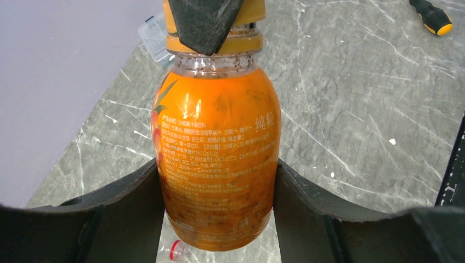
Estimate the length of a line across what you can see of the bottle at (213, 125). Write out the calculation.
True size ≈ 5.6 cm
Endpoints: (152, 125), (280, 125)
Size in pixels = 280 - 152 = 128 px
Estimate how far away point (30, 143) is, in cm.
51.6
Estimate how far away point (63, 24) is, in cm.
48.9
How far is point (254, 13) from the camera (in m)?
0.085
